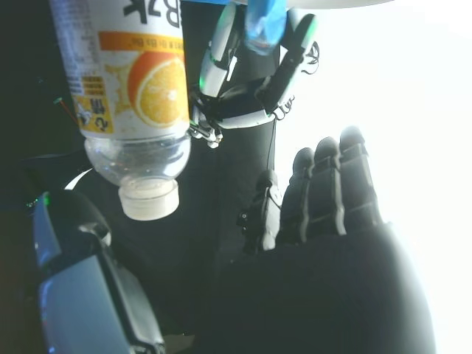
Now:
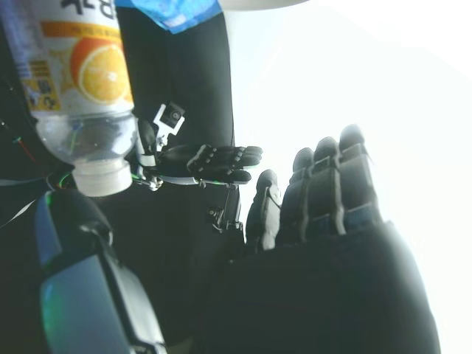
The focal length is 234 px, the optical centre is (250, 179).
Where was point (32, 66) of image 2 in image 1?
[85, 82]
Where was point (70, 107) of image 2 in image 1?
[124, 130]
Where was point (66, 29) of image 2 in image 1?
[127, 42]
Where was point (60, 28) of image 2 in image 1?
[121, 40]
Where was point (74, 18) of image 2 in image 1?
[136, 28]
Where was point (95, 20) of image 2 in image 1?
[160, 30]
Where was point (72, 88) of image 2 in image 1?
[128, 110]
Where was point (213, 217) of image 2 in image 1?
[244, 219]
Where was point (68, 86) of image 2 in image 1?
[124, 107]
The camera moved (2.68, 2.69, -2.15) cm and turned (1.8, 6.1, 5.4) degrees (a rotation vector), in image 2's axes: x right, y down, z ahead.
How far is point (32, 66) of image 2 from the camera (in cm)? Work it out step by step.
In image 1: (85, 82)
Lens distortion: too large to triangulate
Estimated depth: about 11.8 cm
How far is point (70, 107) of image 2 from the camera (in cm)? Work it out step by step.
In image 1: (124, 130)
Lens distortion: too large to triangulate
Estimated depth: about 12.9 cm
